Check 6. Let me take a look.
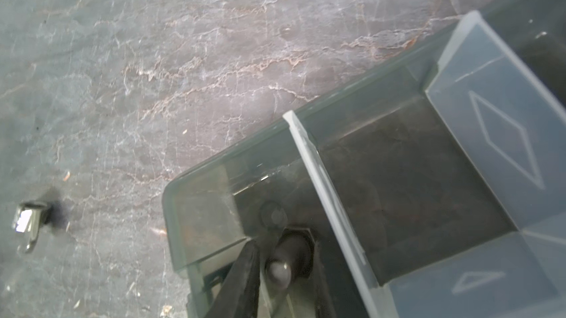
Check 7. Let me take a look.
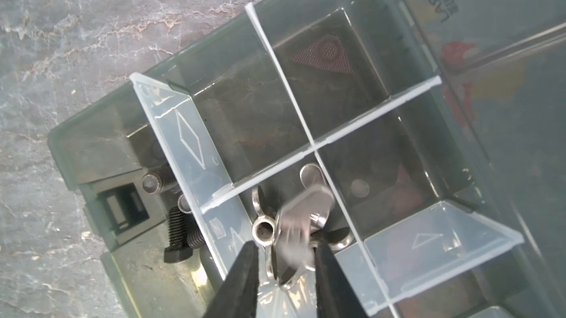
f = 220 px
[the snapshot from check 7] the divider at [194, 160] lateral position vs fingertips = Left 0.050 m
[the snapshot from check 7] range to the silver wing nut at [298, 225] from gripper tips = 0.042 m
